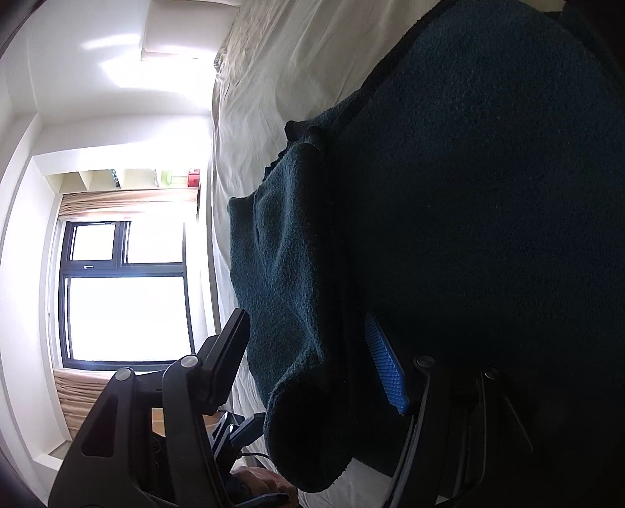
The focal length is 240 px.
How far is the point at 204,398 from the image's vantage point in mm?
64

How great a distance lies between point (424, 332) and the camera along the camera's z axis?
0.118m

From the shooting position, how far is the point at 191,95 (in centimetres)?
163.3

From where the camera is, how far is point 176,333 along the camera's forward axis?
236.4cm

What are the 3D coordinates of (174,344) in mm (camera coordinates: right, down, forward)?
(-1552, 1066, 2310)

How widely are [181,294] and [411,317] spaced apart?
9.516 feet

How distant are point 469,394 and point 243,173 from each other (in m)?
0.504

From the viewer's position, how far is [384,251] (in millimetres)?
147

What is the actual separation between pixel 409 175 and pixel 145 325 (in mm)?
2998

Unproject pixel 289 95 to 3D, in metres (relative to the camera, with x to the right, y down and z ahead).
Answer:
(-0.029, -0.212, 0.280)

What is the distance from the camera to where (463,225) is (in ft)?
0.337

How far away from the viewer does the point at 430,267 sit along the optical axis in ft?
0.396

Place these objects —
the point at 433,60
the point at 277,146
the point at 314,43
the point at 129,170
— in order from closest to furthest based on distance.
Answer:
the point at 433,60 → the point at 314,43 → the point at 277,146 → the point at 129,170

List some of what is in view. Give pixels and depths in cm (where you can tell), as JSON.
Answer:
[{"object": "teal cloth", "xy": [488, 215], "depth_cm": 9.0}, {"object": "window", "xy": [125, 293]}]

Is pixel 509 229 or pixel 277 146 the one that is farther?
pixel 277 146

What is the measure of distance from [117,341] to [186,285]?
1.149 m

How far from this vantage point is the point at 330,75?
0.192 metres

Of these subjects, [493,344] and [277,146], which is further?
[277,146]
